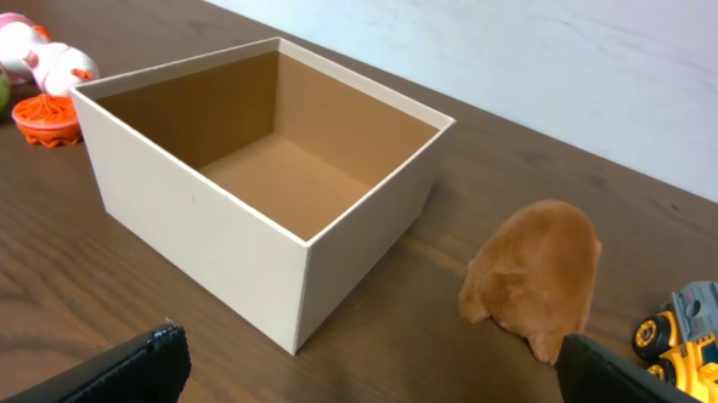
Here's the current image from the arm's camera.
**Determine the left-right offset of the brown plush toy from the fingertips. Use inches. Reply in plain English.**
To line the gripper up with the brown plush toy, it needs to move 4.0 in to the right.

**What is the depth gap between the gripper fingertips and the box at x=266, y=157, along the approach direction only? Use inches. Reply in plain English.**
Measured along the approach axis, the fingertips are short of the box by 12.0 in.

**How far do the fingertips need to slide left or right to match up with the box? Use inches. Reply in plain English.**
Measured left/right from the fingertips, the box sits 4.1 in to the left.

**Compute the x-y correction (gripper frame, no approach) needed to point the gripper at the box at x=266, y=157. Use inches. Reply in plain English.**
In the gripper frame, pointing the fingers straight at the box at x=266, y=157 calls for a shift of 4.1 in to the left and 1.4 in down.

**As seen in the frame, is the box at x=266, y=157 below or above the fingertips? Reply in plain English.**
In the frame, the box at x=266, y=157 is above the fingertips.

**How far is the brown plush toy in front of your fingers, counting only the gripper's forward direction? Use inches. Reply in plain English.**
Counting only the direction the gripper points, the brown plush toy is ahead of the jaw tips by 5.6 in.

